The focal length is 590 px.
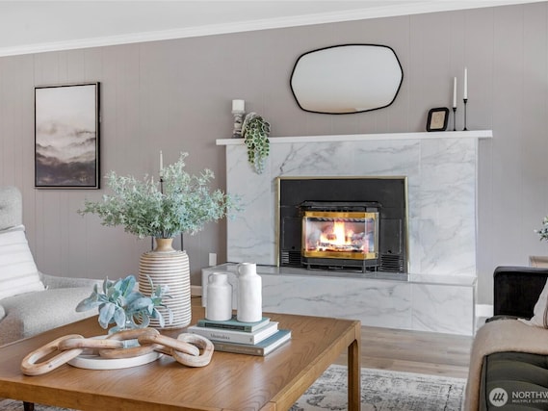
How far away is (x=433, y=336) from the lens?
413cm

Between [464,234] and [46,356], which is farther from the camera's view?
[464,234]

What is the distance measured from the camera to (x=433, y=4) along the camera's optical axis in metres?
4.68

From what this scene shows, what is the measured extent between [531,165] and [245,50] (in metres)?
2.60

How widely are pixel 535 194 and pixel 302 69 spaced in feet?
7.02

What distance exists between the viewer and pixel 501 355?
6.34 feet

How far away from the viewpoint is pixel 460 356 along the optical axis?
11.9 ft

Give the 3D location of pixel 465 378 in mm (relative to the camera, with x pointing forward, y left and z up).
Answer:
(3174, -1021, -924)

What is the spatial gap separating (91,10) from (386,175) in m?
2.82

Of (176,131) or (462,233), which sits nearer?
(462,233)

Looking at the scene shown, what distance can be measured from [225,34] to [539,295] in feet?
12.7

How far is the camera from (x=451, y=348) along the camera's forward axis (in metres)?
3.81

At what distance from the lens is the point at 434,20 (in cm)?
474

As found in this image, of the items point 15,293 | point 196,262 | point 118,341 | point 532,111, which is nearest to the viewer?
point 118,341

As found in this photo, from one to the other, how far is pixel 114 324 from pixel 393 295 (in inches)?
100

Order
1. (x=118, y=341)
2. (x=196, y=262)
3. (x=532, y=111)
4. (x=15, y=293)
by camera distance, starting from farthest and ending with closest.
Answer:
(x=196, y=262)
(x=532, y=111)
(x=15, y=293)
(x=118, y=341)

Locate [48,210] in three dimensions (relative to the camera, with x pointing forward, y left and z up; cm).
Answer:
(614, 234, -5)

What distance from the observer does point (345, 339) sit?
7.27ft

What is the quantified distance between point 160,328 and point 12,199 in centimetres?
172

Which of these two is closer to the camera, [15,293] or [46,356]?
[46,356]

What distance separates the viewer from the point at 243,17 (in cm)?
516

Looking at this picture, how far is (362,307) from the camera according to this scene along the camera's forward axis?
4450mm

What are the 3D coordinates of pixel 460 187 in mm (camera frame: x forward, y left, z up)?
(4550, -1427, 140)
